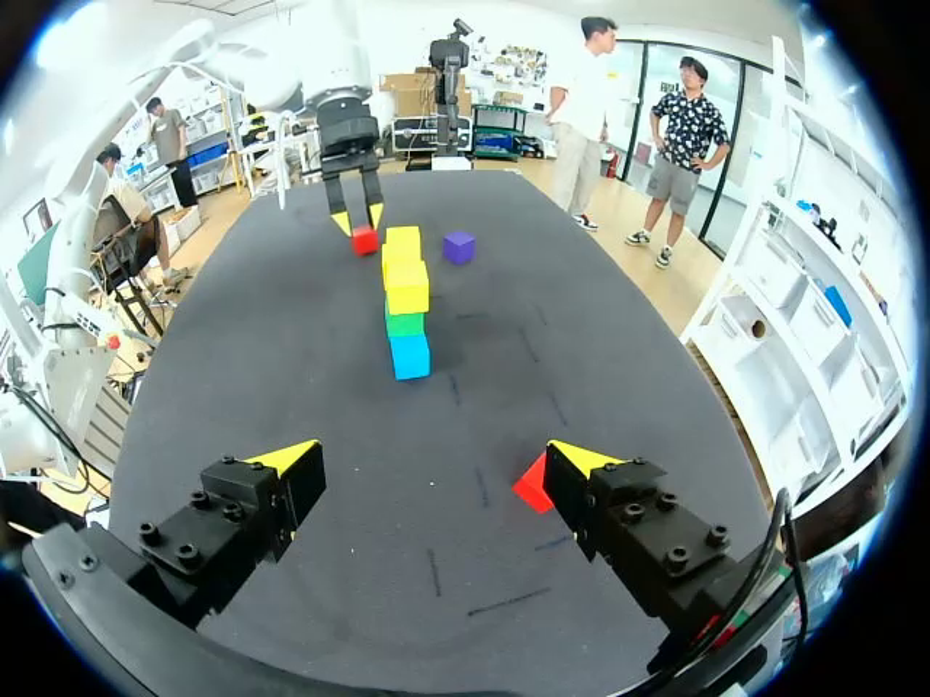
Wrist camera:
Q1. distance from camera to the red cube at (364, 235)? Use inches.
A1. Its depth is about 15.3in.

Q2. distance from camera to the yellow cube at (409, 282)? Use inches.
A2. Its depth is about 8.6in.

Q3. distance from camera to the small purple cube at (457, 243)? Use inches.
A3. Its depth is about 14.8in.

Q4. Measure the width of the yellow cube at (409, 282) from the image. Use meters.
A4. I'd say 0.029m.

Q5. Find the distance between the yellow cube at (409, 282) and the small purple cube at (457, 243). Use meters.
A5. approx 0.182m

